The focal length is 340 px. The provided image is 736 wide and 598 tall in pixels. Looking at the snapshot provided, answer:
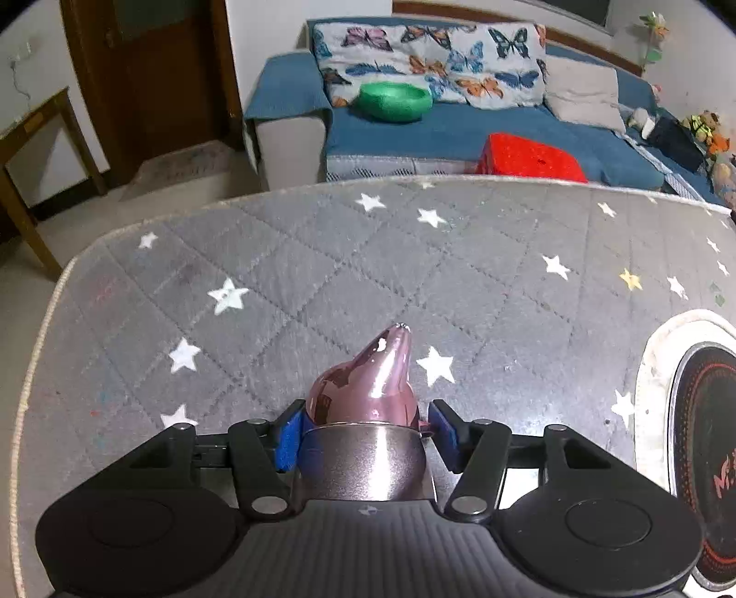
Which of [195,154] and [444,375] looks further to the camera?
[195,154]

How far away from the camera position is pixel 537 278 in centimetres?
23.1

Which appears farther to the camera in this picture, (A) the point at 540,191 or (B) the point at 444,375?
(A) the point at 540,191

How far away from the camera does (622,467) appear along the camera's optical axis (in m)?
0.061

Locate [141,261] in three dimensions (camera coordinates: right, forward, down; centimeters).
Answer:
(-18.5, 23.2, -5.1)

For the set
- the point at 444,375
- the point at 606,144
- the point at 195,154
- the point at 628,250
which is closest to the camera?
the point at 444,375

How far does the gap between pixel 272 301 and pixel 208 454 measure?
13.5cm

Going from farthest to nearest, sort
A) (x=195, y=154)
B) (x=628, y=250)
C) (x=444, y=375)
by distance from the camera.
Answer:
(x=195, y=154)
(x=628, y=250)
(x=444, y=375)

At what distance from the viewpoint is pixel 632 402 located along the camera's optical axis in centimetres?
17.6

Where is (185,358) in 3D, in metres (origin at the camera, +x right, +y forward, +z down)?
(-0.111, 0.186, 0.020)

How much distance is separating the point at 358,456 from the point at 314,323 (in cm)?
11.2

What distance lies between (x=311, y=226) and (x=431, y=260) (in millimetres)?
94

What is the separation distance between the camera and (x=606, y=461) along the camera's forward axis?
0.066m

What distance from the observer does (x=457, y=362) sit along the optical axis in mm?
190

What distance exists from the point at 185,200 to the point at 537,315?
1678 millimetres

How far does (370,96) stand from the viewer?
101.6 centimetres

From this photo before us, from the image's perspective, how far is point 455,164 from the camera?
961 millimetres

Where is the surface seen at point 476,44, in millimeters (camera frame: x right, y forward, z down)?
(514, 1162, -1331)

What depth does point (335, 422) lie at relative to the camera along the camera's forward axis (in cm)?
11.2

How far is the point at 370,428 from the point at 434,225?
7.58 inches

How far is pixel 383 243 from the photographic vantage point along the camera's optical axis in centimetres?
24.2

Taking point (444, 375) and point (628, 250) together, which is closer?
point (444, 375)

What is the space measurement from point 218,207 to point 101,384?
17.7cm
